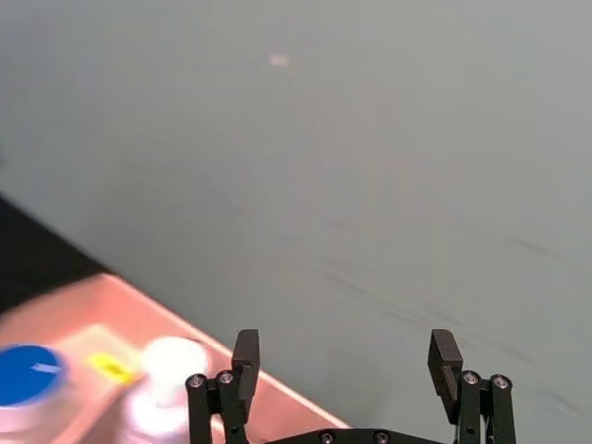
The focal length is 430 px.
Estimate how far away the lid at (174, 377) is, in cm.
25.1
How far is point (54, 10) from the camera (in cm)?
58.5
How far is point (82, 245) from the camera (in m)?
0.649
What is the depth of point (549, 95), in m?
0.363
